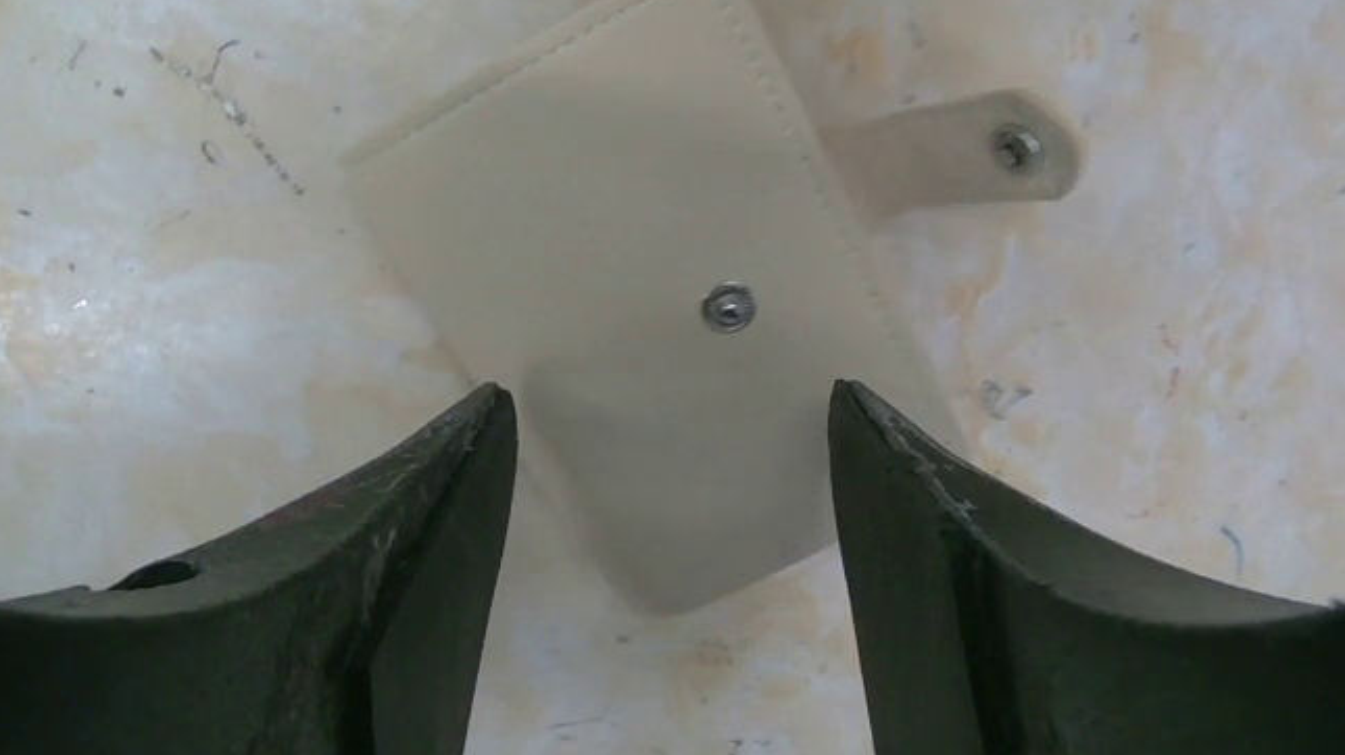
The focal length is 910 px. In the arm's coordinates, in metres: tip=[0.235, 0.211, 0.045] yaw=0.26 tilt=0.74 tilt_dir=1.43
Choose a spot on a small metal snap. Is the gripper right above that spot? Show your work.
Small metal snap: at (728, 309)
Where the gripper would land: (662, 395)
Offset right in the image ≈ 0.009 m
Offset up in the image ≈ 0.015 m
Image right, in the arm's axes = (cos(yaw), sin(yaw)) = (cos(0.26), sin(0.26)) = (0.966, 0.257)
Image up, in the arm's axes = (-sin(yaw), cos(yaw)) = (-0.257, 0.966)
Move = offset right × image right + offset up × image up = 0.009 × (0.966, 0.257) + 0.015 × (-0.257, 0.966) = (0.005, 0.017) m
Goal = tip + move = (0.235, 0.211) + (0.005, 0.017) = (0.240, 0.228) m
Distance to move = √(0.005² + 0.017²) = 0.018 m
Lined up (within 0.02 m)? 0.018 < 0.02, so yes
